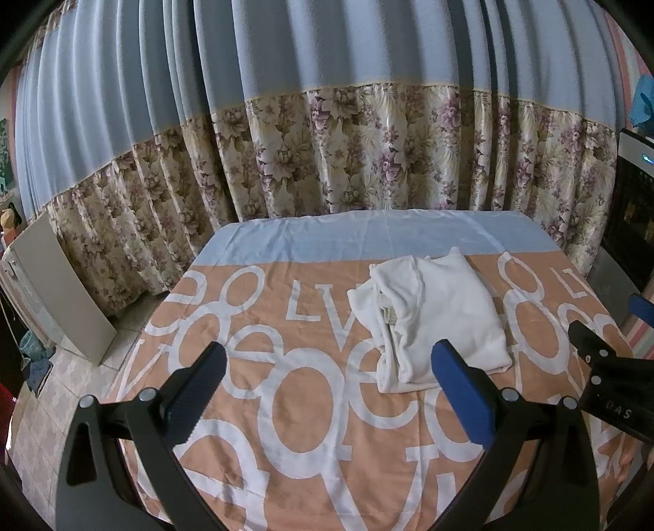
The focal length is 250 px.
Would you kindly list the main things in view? In view are a folded white garment, a patterned brown and white cloth, a blue and floral curtain, black robotic grippers with blue pads, and a tiled floor.
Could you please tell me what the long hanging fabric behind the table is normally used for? It is a curtain, normally used to cover a window or screen off a space.
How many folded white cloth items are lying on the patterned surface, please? There is one folded white cloth item on the patterned surface.
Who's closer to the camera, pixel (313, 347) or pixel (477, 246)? pixel (313, 347)
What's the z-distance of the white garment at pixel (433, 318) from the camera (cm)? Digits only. 33.1
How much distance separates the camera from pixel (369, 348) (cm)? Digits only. 36.1
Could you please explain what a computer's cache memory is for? Cache memory keeps frequently used data close to the processor so that it can be reached more quickly.
